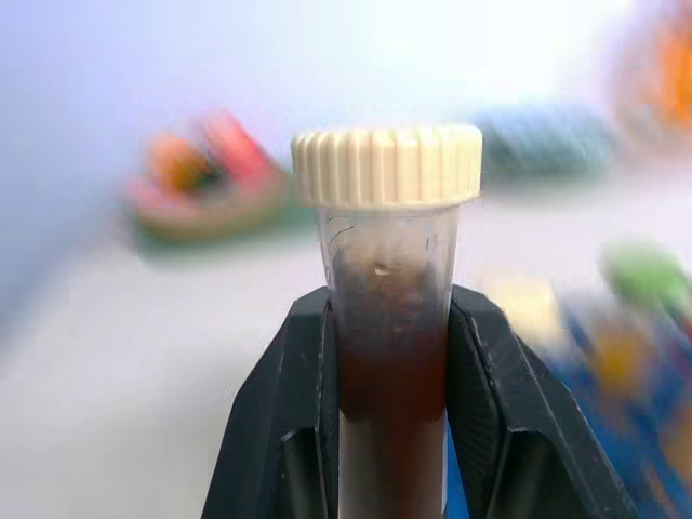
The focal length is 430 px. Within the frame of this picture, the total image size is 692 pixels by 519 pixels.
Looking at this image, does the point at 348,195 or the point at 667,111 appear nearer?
the point at 348,195

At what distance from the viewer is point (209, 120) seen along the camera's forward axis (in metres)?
0.581

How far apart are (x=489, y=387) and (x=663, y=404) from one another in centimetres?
22.8

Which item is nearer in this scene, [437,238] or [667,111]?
[437,238]

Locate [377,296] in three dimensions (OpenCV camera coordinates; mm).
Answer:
(5, 6, 75)

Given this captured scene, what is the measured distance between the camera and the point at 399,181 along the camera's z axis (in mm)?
67

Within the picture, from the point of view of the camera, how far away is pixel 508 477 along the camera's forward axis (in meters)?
0.061

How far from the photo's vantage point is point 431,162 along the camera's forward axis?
0.221 ft

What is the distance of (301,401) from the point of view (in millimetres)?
62

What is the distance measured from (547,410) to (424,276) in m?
0.028

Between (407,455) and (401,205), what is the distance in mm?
50

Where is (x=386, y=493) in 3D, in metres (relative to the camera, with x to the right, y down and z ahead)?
(0.008, 0.047, 0.087)

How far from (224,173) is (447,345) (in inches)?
19.47

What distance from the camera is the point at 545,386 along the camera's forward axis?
0.063 meters

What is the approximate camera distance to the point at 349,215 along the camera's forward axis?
0.072 m

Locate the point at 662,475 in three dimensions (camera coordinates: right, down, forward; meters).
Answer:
(0.147, 0.100, 0.199)

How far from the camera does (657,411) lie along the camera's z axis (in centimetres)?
22.5

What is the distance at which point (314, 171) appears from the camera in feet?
0.236

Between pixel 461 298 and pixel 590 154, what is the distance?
0.521 metres
